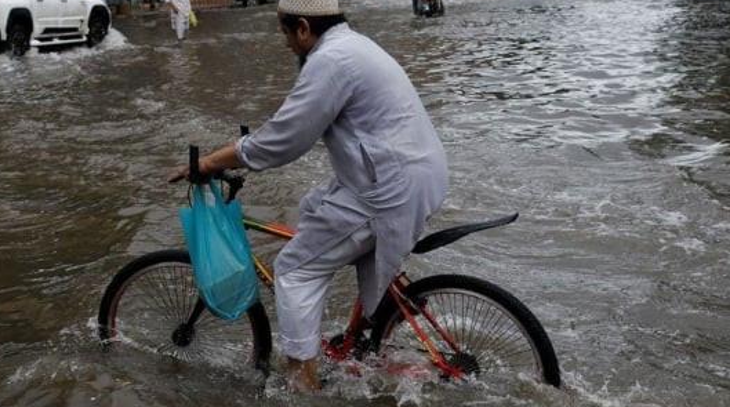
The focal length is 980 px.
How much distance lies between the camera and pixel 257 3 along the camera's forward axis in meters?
38.2

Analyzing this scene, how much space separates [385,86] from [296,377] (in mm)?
1202

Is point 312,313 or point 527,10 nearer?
point 312,313

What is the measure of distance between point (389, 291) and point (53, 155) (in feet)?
22.2

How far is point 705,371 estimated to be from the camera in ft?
15.0

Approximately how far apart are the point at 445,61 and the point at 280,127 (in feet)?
46.9

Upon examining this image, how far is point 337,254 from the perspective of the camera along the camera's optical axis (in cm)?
362

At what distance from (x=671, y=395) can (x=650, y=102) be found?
8.57 m

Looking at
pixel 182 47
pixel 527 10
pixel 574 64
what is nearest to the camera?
pixel 574 64

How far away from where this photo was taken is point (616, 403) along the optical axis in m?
3.95

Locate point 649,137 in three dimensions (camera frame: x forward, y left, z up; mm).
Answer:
(10045, -2866, 670)

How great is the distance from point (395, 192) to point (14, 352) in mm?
2290

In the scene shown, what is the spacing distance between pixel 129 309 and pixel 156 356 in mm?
257

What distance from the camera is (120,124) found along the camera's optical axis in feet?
37.1

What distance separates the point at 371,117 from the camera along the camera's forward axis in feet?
11.3

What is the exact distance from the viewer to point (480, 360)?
153 inches

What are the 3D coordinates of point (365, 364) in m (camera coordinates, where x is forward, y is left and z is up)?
(3.95, 0.00, -0.65)

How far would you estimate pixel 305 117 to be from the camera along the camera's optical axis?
133 inches

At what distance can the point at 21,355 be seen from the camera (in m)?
4.58

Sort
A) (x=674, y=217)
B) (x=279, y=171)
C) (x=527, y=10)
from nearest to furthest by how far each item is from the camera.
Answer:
(x=674, y=217) < (x=279, y=171) < (x=527, y=10)

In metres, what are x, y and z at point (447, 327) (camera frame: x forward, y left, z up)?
(3.81, -0.32, -0.48)

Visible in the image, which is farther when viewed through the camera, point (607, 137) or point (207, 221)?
point (607, 137)

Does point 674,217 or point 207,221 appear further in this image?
point 674,217
